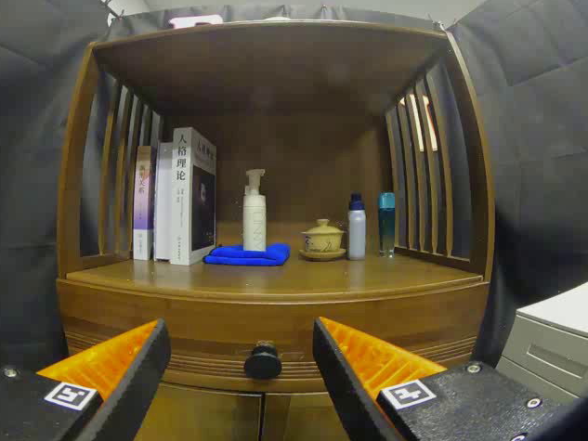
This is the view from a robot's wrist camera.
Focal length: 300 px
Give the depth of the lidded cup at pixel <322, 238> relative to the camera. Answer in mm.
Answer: 554 mm
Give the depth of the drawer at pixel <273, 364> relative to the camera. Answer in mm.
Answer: 259 mm
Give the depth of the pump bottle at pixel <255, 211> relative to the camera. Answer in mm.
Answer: 560 mm
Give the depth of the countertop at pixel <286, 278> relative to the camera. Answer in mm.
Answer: 412 mm
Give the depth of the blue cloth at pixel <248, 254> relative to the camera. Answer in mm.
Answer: 511 mm
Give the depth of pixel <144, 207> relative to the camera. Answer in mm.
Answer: 489 mm
